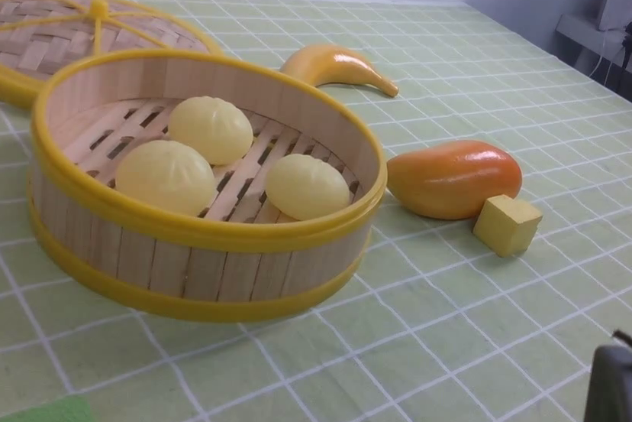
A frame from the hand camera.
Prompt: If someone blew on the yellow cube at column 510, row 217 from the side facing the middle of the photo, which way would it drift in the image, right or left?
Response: right

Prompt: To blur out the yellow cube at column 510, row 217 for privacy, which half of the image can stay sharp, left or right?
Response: left

